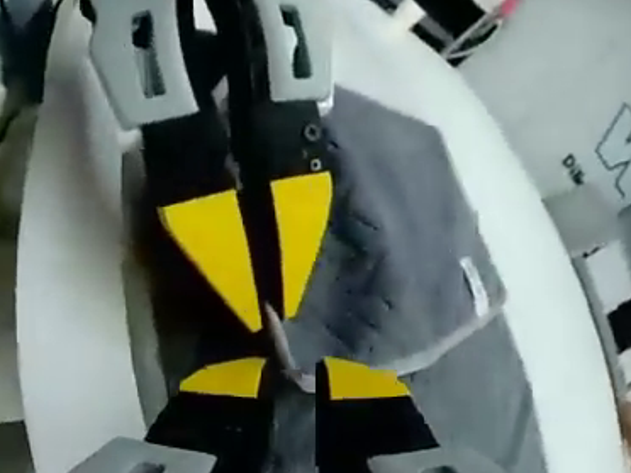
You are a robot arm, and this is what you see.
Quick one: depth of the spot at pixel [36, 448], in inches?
Close to 2.9 inches.
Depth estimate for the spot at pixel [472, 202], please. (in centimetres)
That's 43.2 centimetres.
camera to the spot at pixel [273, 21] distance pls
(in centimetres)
Maybe 10.4 centimetres.
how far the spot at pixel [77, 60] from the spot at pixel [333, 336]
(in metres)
About 0.200 metres.
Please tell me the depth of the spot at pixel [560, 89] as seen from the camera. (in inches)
Estimated at 79.1 inches.
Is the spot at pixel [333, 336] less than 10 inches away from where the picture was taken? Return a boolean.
True
